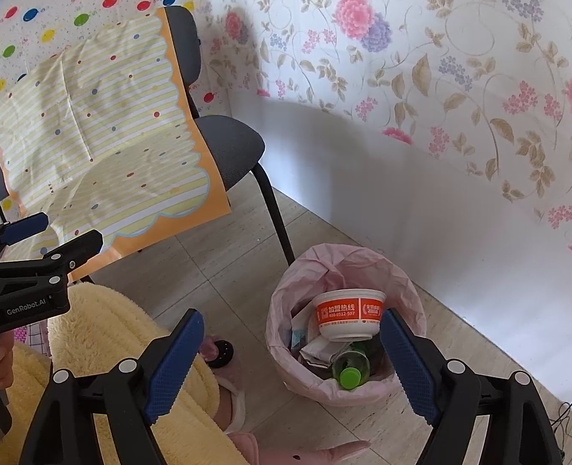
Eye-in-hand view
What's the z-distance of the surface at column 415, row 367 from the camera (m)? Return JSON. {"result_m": 0.073}
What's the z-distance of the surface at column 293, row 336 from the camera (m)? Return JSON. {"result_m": 0.466}
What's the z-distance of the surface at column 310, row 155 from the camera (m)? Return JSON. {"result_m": 0.803}
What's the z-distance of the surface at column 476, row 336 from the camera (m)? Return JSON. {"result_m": 0.576}
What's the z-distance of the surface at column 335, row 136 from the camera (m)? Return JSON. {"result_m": 0.675}
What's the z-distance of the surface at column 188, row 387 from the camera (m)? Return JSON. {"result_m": 0.291}
